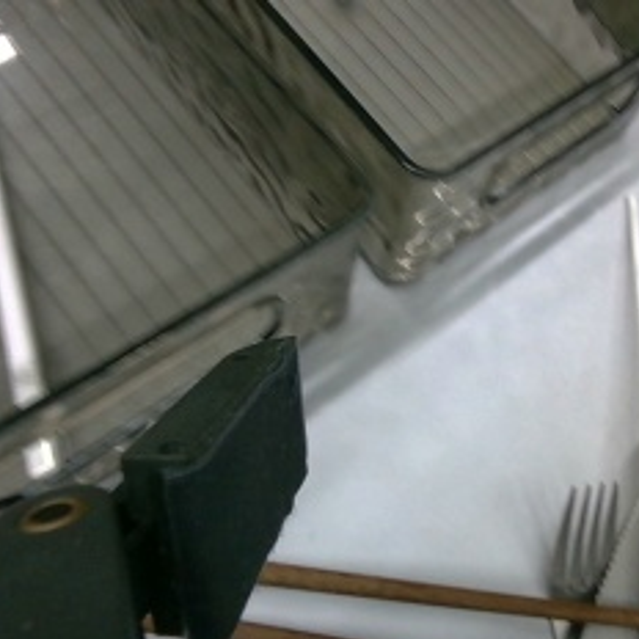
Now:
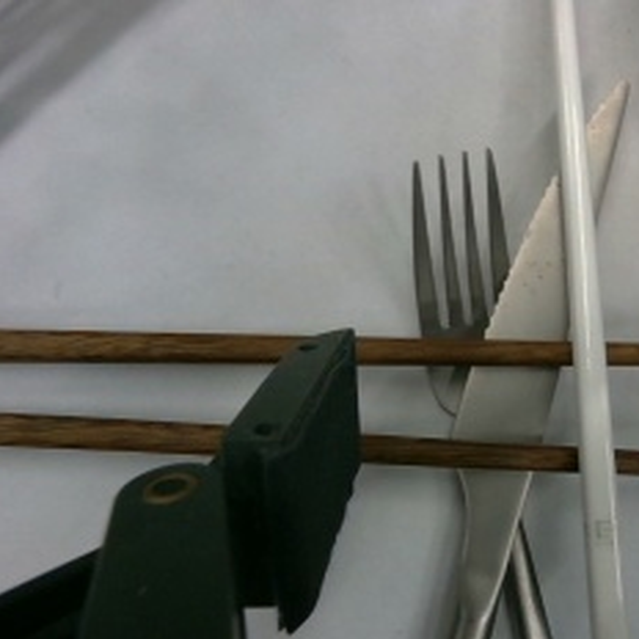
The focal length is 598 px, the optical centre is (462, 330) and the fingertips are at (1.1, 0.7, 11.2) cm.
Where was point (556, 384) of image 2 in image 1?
out of view
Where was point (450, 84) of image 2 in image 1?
[574, 419]
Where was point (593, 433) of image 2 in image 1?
out of view
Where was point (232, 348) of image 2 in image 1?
[438, 595]
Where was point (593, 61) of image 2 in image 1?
out of view
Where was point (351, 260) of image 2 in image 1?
[505, 534]
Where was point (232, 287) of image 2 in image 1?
[429, 546]
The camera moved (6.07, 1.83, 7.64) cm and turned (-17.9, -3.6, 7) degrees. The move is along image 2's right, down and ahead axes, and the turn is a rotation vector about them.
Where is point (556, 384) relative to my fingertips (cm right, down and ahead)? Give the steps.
Match in image 1: out of view, so can't triangulate
Depth by eye ≈ 14.3 cm
Right of the camera = (x - centre x) × depth / focal length = (556 - 462) × 14.3 / 598 = 2.2 cm
Down from the camera = (y - centre y) × depth / focal length = (384 - 330) × 14.3 / 598 = 1.3 cm
From the fingertips = (right, down, depth) - fingertips = (2.2, 1.3, 14.3) - (1.1, 0.7, 11.2) = (1.1, 0.6, 3.1) cm
Would closing now pinch that exact spot? no
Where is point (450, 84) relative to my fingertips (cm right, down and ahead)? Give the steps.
Match in image 1: (574, 419)
Lens distortion: small
With the camera's turn undone = (574, 419) rotated by (17.9, 3.6, -7) degrees = (613, 214)
Parallax in x = 613 - 450 = 163 px
Pixels from centre = 613 - 462 = 151 px
Depth = (focal length × move right - pixels from centre × move ahead) / parallax = (598 × 6.07 - 151 × 7.64) / 163 = (3629.86 - 1153.64) / 163 = 2476.22 / 163 = 15.2 cm
Right of the camera = (x - centre x) × depth / focal length = (450 - 462) × 15.2 / 598 = -0.3 cm
Down from the camera = (y - centre y) × depth / focal length = (84 - 330) × 15.2 / 598 = -6.3 cm
From the fingertips = (right, down, depth) - fingertips = (-0.3, -6.3, 15.2) - (1.1, 0.7, 11.2) = (-1.4, -7.0, 4.0) cm
Would closing now pinch that exact spot? no
